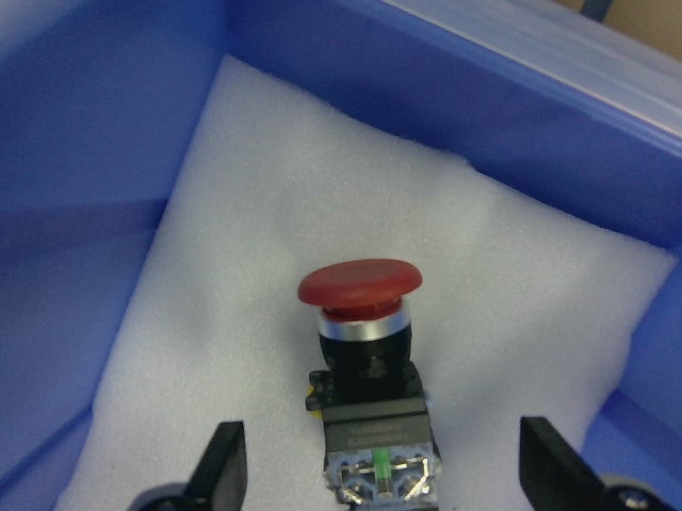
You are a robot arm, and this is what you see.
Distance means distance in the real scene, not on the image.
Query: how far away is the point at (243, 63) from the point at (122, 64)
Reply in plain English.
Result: Roughly 59 mm.
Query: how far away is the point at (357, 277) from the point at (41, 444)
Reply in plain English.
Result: Roughly 111 mm.
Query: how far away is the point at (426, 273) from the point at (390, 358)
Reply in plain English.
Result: Roughly 41 mm.
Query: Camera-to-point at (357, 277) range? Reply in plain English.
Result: Somewhere near 149 mm.
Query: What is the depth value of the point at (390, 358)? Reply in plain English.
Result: Close to 147 mm.
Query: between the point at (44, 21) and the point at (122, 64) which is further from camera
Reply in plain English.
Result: The point at (122, 64) is deeper.
